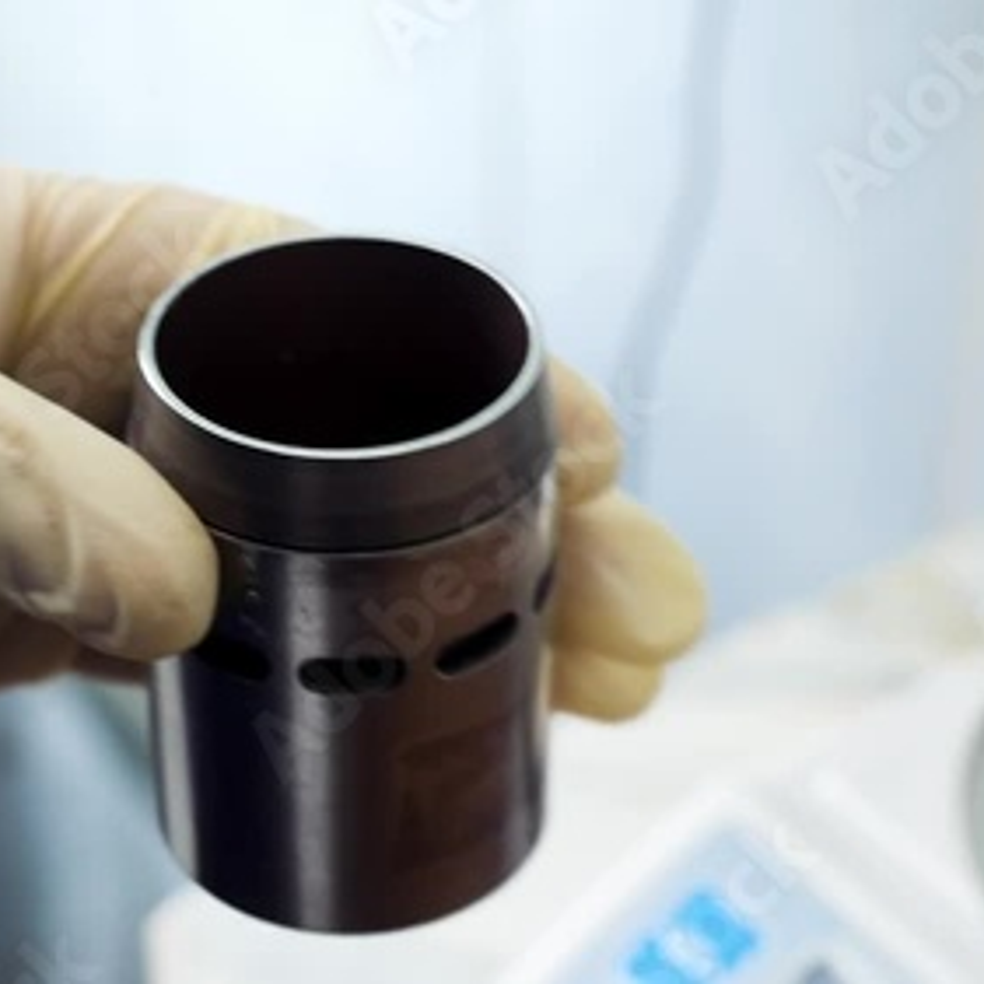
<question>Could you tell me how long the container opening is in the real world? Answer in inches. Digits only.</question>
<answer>2.0</answer>
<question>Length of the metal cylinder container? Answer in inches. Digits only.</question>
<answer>3.6</answer>
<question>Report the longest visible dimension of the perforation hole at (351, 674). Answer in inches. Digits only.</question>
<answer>0.5</answer>
